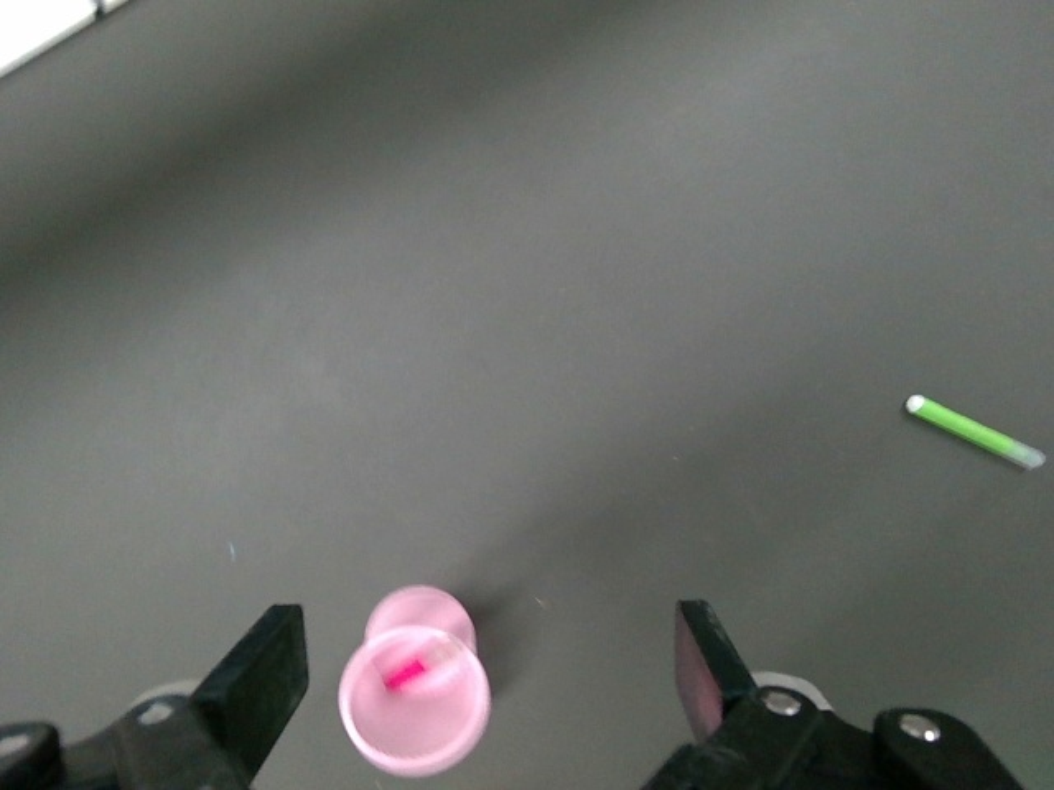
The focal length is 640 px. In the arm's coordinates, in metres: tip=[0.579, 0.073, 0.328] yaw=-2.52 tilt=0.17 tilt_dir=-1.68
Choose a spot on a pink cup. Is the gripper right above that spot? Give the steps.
Pink cup: pixel (415, 690)
Going straight down, the gripper lands at: (471, 499)
Error right in the picture ≈ -0.045 m
Error up in the picture ≈ -0.138 m
Picture right, in the arm's axes = (cos(yaw), sin(yaw)) = (cos(-2.52), sin(-2.52)) = (-0.813, -0.582)
Picture up, in the arm's axes = (-sin(yaw), cos(yaw)) = (0.582, -0.813)
Move = error right × picture right + error up × picture up = -0.045 × (-0.813, -0.582) + (-0.138) × (0.582, -0.813) = (-0.044, 0.138) m
Goal = tip + move = (0.579, 0.073) + (-0.044, 0.138) = (0.535, 0.211) m
Length of the move = √((-0.044)² + 0.138²) = 0.145 m
Lined up (within 0.02 m)? 0.145 ≥ 0.02, so no
